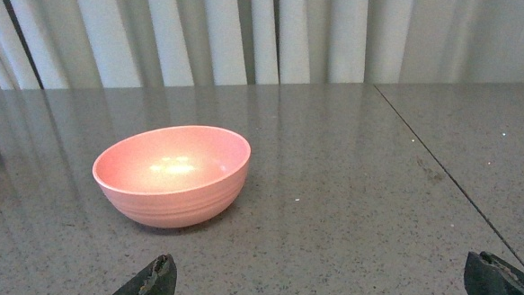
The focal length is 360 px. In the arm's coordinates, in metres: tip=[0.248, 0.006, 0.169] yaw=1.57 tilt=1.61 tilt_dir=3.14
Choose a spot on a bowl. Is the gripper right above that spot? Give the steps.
Bowl: at (173, 174)
Spot straight below the gripper: below the image
Gap right in the image ≈ -0.127 m
Gap up in the image ≈ 0.260 m
Image right, in the arm's axes = (cos(yaw), sin(yaw)) = (cos(1.57), sin(1.57)) = (0.001, 1.000)
Image up, in the arm's axes = (-sin(yaw), cos(yaw)) = (-1.000, 0.001)
Move = gap right × image right + gap up × image up = -0.127 × (0.001, 1.000) + 0.260 × (-1.000, 0.001) = (-0.260, -0.127) m
New position = tip + move = (0.248, 0.006) + (-0.260, -0.127) = (-0.012, -0.121) m
Distance to move = √((-0.260)² + (-0.127)²) = 0.289 m
Lined up (within 0.02 m)? 0.289 ≥ 0.02, so no
